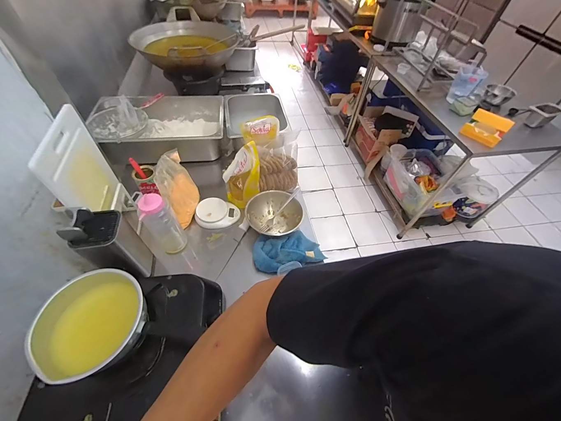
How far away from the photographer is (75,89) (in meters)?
1.027

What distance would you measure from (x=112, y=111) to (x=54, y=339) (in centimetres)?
90.6

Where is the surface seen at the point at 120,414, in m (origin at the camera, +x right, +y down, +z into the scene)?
(-0.345, 0.440, 0.516)

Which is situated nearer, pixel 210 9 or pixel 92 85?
pixel 92 85

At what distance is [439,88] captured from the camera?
1.626m

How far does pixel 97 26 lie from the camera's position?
51.09 inches

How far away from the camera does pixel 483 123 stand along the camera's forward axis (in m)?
1.284

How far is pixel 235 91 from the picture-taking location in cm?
140.9

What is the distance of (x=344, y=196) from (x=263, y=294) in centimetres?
197.1

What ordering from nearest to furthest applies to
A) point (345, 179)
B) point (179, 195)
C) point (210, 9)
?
point (179, 195)
point (210, 9)
point (345, 179)

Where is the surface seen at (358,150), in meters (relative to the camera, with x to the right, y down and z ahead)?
(0.797, -0.620, 2.462)

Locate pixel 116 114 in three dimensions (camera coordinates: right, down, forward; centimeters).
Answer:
(-70.1, -41.2, 102.2)

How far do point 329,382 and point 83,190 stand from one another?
2.650 feet

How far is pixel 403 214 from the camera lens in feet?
6.194

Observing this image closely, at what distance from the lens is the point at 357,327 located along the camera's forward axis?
189 millimetres

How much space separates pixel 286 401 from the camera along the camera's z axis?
577mm

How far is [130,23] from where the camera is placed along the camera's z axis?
175.0 centimetres

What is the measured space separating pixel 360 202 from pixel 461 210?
28.82 inches

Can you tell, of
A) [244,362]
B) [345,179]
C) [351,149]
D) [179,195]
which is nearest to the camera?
[244,362]

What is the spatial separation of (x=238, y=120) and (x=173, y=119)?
325mm

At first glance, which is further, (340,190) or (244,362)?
(340,190)

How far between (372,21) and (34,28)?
2381 mm
